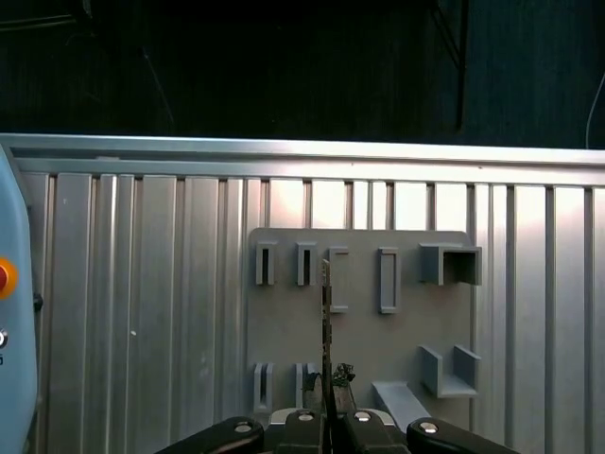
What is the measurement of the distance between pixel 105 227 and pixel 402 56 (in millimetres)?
1109

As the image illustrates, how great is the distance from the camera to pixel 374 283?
346mm

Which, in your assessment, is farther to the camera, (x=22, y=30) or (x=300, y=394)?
(x=22, y=30)

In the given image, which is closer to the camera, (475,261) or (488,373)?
(475,261)

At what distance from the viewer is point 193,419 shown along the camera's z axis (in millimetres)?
344

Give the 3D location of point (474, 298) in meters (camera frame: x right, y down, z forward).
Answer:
(0.164, 0.063, 0.354)

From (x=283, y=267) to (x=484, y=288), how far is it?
19.3 cm

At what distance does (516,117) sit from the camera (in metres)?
1.190

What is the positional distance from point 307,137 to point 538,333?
0.899 meters

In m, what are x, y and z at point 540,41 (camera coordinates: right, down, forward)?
(0.783, -0.625, 1.213)

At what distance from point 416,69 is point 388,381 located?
3.566 feet

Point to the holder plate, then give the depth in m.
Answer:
[406,330], 0.347 m

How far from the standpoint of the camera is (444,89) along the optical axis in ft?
3.846

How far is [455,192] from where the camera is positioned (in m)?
0.359

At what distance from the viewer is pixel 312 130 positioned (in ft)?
3.747

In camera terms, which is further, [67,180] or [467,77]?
[467,77]

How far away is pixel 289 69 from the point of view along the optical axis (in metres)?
1.149

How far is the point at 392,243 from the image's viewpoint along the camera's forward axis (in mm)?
348
